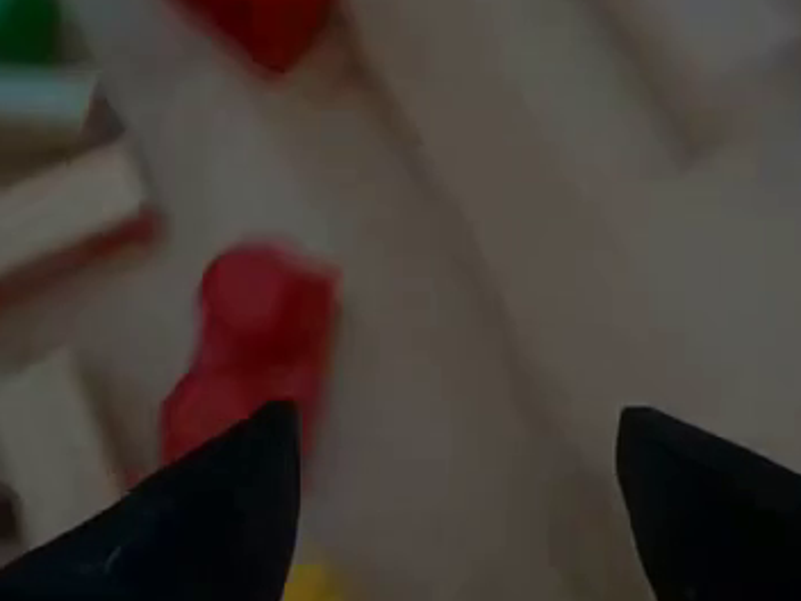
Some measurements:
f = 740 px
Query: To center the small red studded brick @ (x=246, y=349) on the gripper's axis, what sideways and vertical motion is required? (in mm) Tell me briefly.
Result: Move the gripper 49mm left and 20mm down.
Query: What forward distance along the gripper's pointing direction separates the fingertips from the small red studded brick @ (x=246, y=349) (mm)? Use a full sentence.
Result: The gripper's remaining advance to be level with the small red studded brick @ (x=246, y=349) is 72mm.
